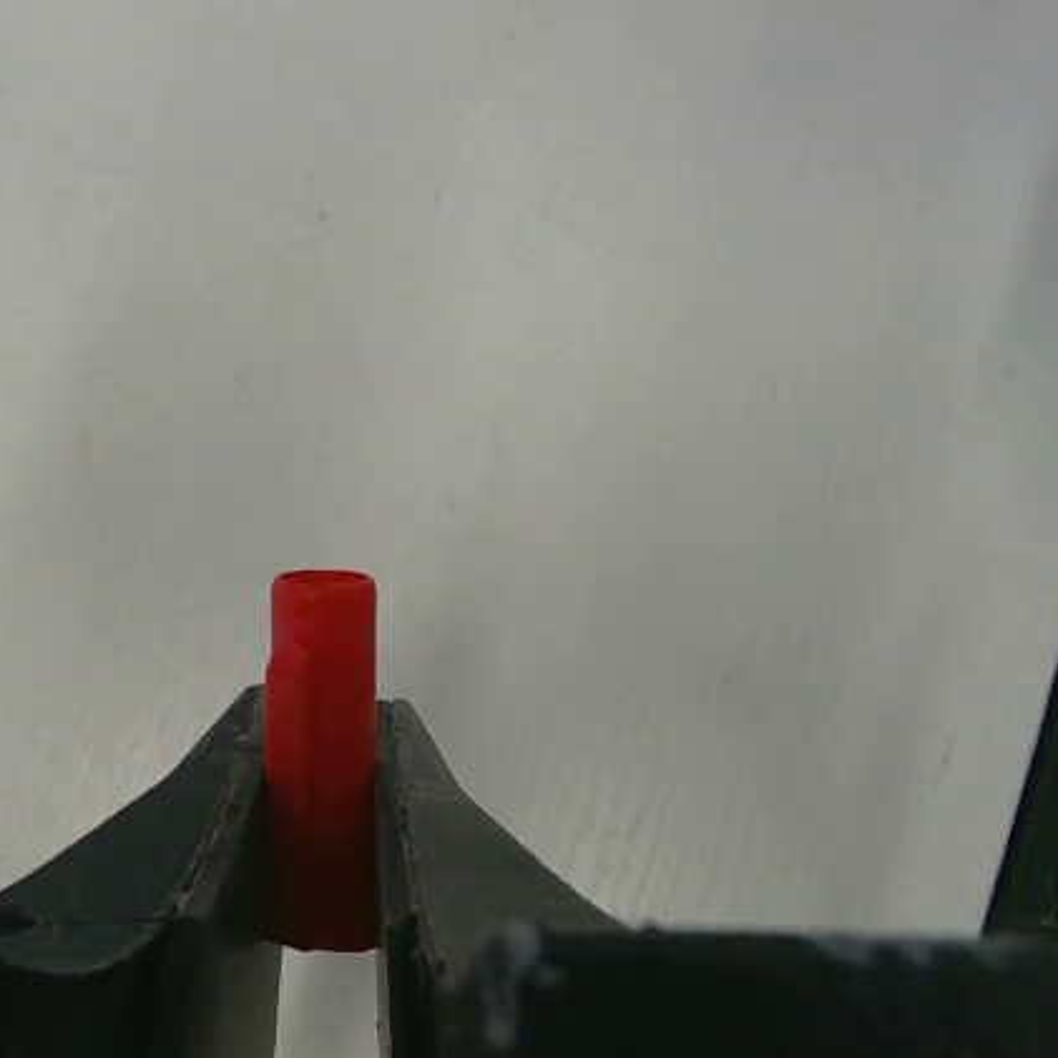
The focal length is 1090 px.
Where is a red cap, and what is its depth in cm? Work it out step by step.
Pixel: (317, 682)
Edges: (320, 571), (320, 948)
Apparent span = 948 − 571 = 377 px
Actual span ≈ 3.9 cm
Depth = focal length × actual span ÷ apparent span = 1090 × 3.9 ÷ 377 = 11.3 cm
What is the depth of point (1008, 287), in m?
0.22
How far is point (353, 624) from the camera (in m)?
0.11
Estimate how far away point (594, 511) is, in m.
0.22
